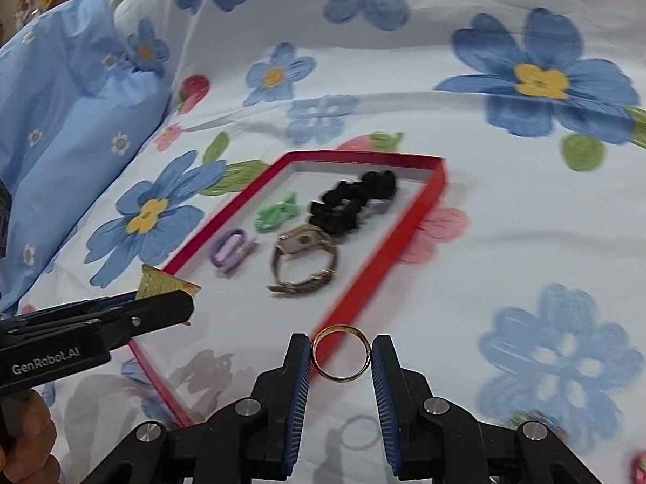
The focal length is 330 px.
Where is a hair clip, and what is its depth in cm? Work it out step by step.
Location: (272, 218)
Endpoints: (255, 226), (295, 203)
Span in pixels = √((295 - 255)² + (226 - 203)²) = 46 px
Physical span ≈ 4.9 cm
Distance from the camera = focal length × physical span / span in pixels = 330 × 4.9 / 46 = 35.2 cm
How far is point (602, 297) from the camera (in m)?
0.17
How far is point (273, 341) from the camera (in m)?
0.23
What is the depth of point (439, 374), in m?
0.18
